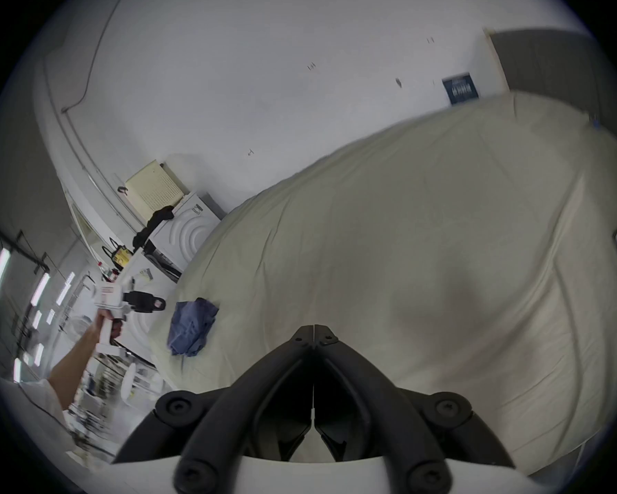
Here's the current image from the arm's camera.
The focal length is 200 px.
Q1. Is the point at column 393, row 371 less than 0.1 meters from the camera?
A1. No

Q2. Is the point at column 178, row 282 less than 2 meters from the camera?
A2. Yes

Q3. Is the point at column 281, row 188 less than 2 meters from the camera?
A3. Yes

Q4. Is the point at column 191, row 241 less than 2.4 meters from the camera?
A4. Yes

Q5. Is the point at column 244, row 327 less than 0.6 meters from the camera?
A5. Yes

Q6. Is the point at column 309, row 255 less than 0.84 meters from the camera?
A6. Yes

